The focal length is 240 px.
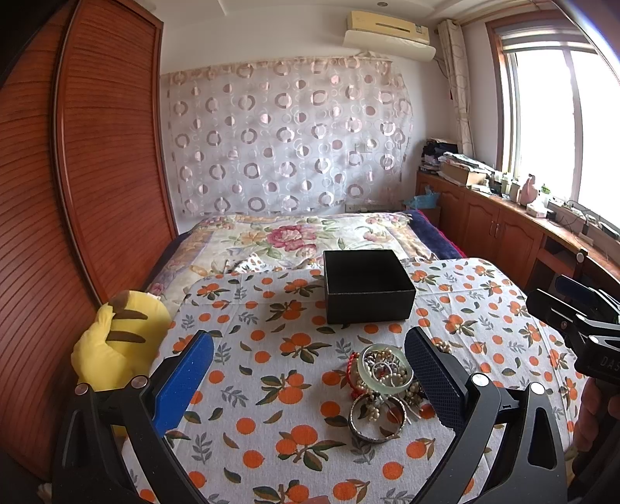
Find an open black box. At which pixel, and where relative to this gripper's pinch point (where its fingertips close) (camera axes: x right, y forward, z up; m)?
[368, 286], offset (0.101, 0.272, -0.005)

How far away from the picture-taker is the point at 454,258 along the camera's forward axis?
101.5 cm

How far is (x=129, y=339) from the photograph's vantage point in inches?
15.86

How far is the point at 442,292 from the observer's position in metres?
0.390

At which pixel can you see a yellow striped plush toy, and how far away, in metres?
(117, 349), 0.359 metres

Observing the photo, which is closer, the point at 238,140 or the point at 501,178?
the point at 501,178

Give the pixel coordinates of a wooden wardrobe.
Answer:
(78,194)

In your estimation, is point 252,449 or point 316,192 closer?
point 252,449

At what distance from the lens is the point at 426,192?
1989 mm

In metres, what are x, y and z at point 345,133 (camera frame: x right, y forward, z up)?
(0.322, 1.907, 1.174)

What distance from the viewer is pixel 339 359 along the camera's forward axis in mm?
287

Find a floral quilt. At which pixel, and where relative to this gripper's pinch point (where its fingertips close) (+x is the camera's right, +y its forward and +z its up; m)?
(303,235), offset (-0.035, 1.150, 0.188)

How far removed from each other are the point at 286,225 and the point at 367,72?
65.49 inches

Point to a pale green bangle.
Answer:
(384, 368)

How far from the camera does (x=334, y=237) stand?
1248 millimetres

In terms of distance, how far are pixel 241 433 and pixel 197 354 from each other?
175 millimetres

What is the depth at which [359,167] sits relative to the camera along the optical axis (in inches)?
81.66

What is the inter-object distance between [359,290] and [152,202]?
1132mm

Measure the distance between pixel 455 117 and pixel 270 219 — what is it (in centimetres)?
207.4

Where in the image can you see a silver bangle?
(378, 419)

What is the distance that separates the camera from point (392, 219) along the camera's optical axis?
1472 mm

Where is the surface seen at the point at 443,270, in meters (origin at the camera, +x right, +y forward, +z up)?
(0.285, 0.451, -0.014)

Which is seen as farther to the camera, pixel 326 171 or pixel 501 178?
pixel 326 171
